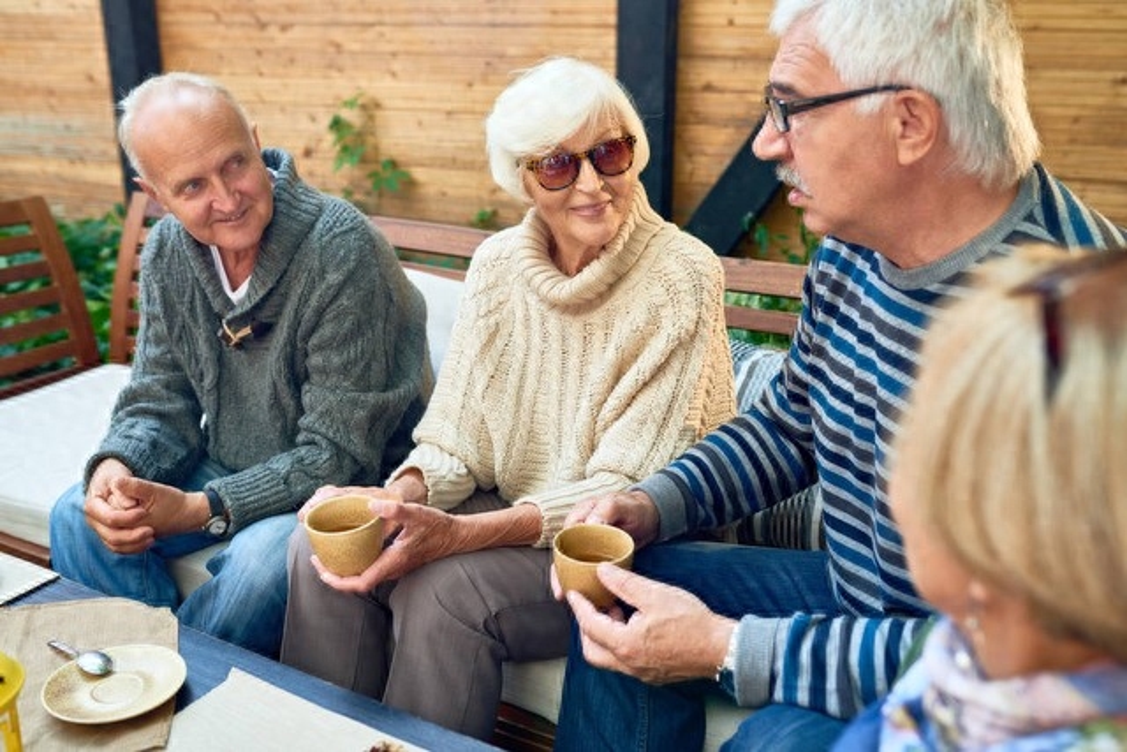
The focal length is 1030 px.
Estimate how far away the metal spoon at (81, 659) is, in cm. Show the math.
Opposite edges: (47, 645), (113, 661)
Actual span across the view ≈ 10.1 cm
Apparent span = √((113 - 47)² + (661 - 645)²) = 68 px
Distance from the camera = focal length · actual span / apparent span = 1030 · 10.1 / 68 = 153.0 cm
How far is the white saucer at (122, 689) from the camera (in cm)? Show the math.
Opposite edges: (40, 700), (187, 670)
Actual span across the view ≈ 22.2 cm
Apparent span = √((187 - 40)² + (700 - 670)²) = 150 px
Distance from the camera = focal length · actual span / apparent span = 1030 · 22.2 / 150 = 152.4 cm
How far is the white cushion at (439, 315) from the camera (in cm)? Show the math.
Opposite edges: (408, 267), (438, 376)
Actual span across the view ≈ 33.3 cm
Apparent span = √((438 - 408)² + (376 - 267)²) = 113 px
Distance from the camera = focal length · actual span / apparent span = 1030 · 33.3 / 113 = 303.5 cm
